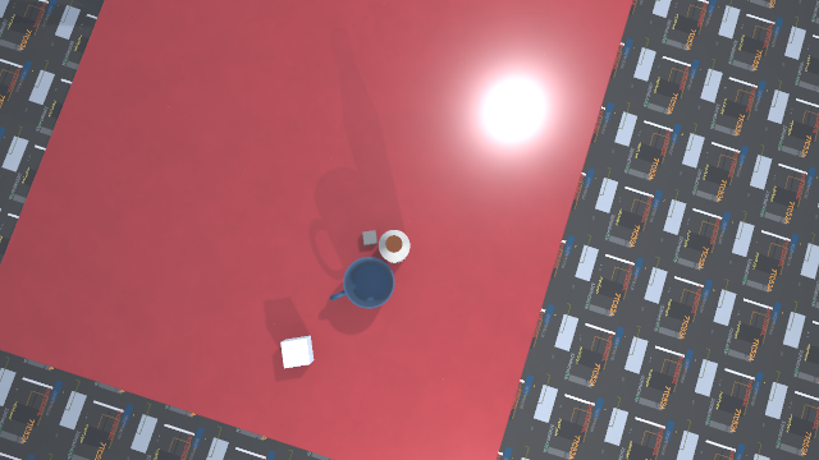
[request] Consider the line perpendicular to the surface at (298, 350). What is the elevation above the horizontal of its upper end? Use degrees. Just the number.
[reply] 90
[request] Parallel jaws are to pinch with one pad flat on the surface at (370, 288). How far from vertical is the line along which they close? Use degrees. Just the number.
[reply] 0
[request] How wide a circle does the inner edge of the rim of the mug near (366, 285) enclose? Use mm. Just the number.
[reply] 91
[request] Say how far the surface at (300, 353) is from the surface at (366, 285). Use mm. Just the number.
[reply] 187
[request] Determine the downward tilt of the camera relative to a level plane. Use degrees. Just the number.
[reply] 85
